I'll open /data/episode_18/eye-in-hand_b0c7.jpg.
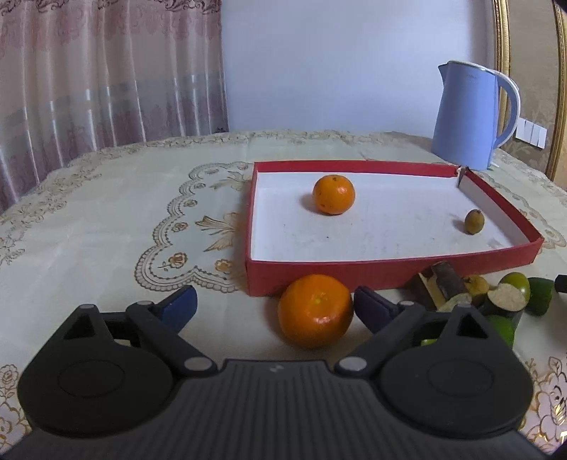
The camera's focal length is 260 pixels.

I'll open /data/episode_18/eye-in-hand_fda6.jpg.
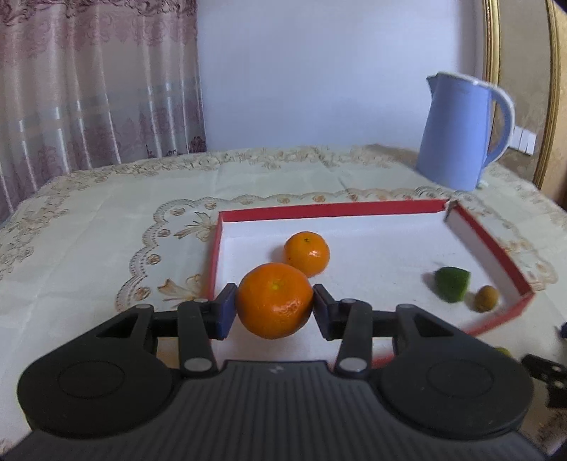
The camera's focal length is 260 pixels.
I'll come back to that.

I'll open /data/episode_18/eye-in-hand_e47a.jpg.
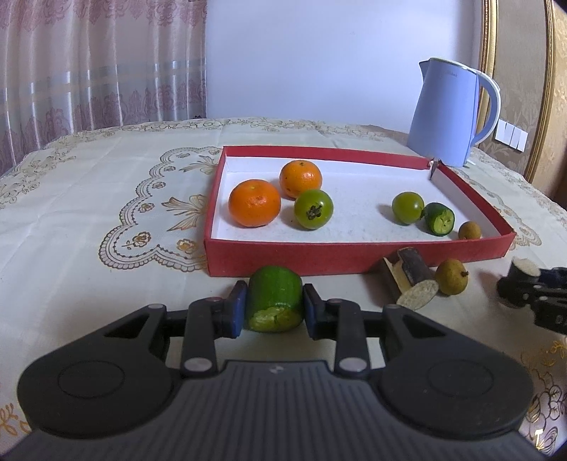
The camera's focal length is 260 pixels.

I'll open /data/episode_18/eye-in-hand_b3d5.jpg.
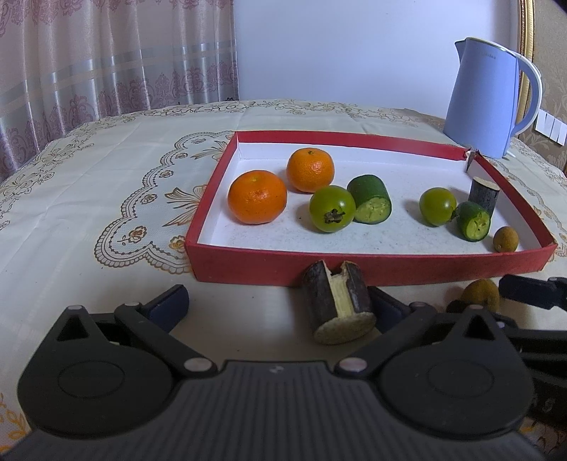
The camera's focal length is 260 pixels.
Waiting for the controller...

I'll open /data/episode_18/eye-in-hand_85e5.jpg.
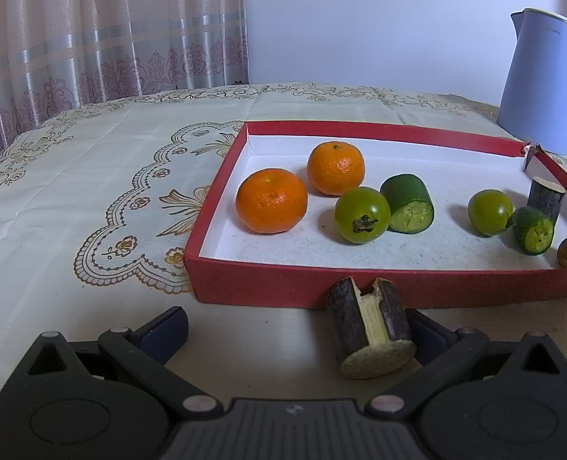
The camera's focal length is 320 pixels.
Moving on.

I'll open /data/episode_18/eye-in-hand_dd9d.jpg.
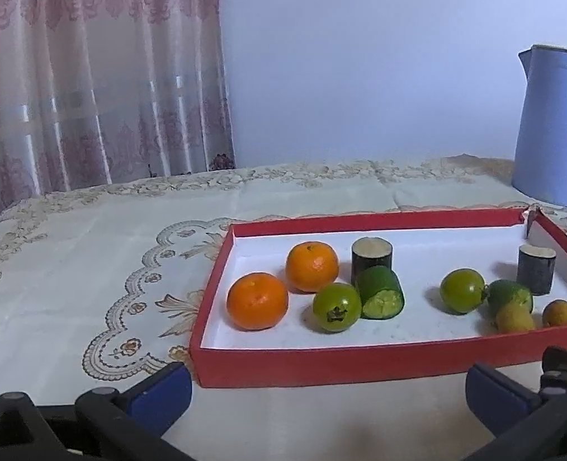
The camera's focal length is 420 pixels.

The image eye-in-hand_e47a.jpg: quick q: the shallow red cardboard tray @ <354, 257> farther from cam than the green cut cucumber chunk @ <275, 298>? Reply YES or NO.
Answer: YES
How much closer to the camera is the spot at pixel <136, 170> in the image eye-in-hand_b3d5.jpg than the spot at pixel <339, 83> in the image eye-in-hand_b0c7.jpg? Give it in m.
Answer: 0.717 meters
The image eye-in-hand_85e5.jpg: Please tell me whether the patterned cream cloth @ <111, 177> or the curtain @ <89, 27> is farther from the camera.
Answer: the curtain
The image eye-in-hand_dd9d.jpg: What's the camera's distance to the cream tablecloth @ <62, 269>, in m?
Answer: 0.430 meters
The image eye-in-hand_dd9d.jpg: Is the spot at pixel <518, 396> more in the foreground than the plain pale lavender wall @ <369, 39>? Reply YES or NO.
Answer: YES
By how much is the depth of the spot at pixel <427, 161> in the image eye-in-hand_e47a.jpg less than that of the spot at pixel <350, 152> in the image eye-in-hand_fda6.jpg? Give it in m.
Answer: 0.238 meters
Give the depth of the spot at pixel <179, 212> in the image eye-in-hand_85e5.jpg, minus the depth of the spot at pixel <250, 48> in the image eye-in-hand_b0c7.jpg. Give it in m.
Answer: -0.803 meters
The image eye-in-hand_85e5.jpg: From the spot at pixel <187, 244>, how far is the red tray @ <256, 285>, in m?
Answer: 0.039 meters
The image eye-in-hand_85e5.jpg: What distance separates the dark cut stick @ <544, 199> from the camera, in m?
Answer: 0.201 meters
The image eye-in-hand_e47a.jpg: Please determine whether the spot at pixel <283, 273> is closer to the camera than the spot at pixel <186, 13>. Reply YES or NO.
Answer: YES
